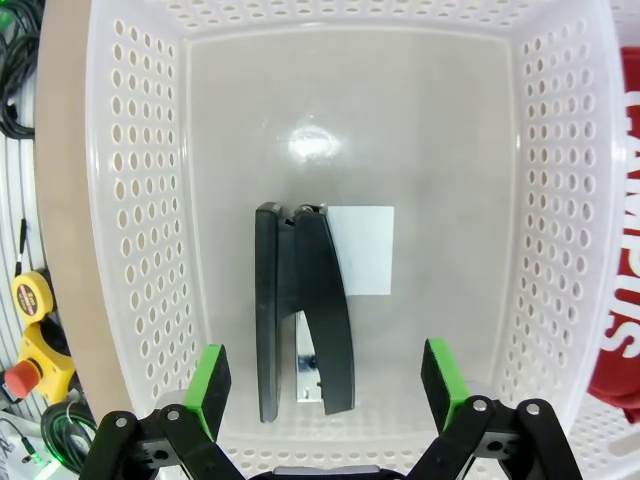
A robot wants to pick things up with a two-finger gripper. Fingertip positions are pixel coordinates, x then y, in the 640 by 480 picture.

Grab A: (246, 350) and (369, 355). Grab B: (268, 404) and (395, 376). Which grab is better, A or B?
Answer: A

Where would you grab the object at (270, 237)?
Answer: [[242, 315], [372, 318]]

